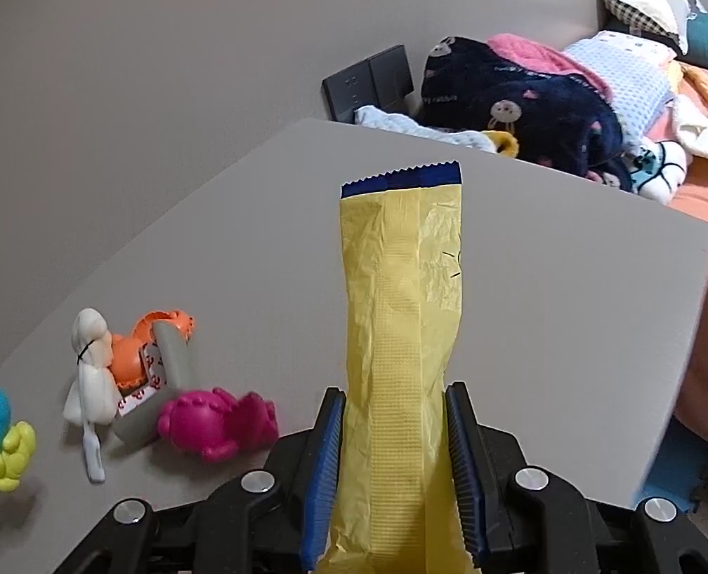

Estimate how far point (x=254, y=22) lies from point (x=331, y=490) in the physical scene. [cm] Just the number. 50.5
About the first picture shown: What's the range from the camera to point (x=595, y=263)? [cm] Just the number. 26.1
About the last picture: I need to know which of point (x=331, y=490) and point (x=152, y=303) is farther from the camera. point (x=152, y=303)
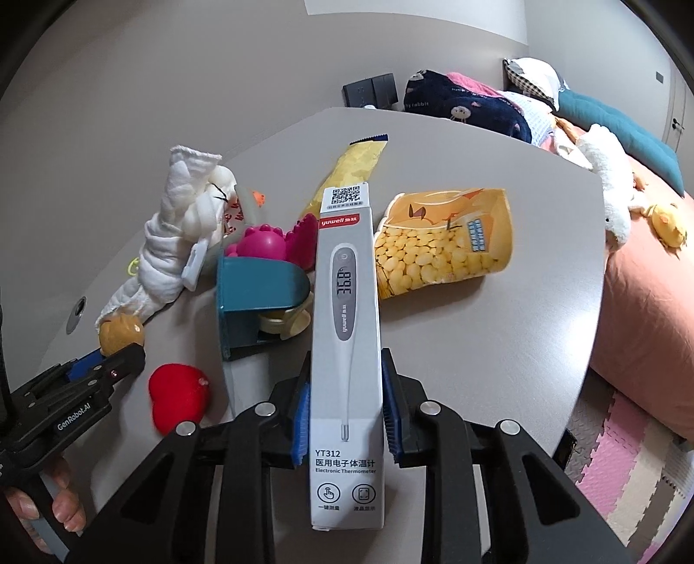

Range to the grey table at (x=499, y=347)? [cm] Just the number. 12.6
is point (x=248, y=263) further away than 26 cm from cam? No
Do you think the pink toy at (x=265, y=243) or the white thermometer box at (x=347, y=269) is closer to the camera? white thermometer box
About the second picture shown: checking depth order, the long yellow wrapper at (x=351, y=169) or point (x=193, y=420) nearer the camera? point (x=193, y=420)
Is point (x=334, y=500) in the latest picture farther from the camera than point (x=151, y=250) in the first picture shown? No
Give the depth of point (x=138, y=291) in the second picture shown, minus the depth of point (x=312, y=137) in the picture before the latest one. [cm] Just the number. -32.7
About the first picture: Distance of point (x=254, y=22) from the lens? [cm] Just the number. 42.8
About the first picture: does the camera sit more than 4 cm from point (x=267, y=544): Yes
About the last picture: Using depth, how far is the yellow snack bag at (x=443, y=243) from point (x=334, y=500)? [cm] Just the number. 12.4
